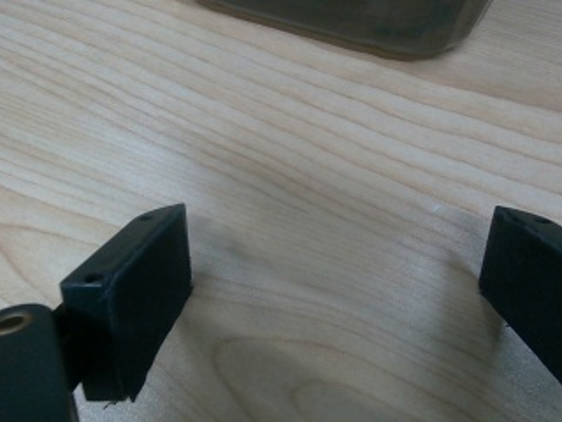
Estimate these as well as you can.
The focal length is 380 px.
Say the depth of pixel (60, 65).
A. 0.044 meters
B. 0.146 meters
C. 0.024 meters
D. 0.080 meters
B
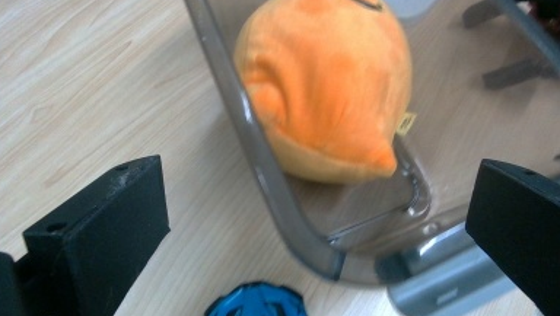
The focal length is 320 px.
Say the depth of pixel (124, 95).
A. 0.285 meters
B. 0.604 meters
A
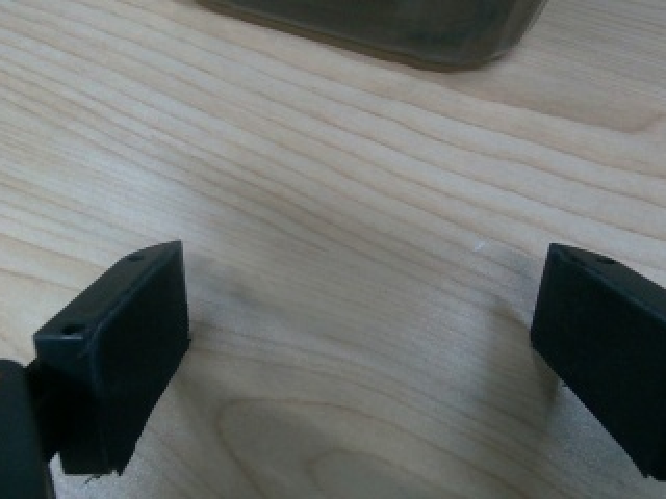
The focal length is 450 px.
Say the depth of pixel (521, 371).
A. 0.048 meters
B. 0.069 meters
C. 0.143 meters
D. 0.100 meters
D
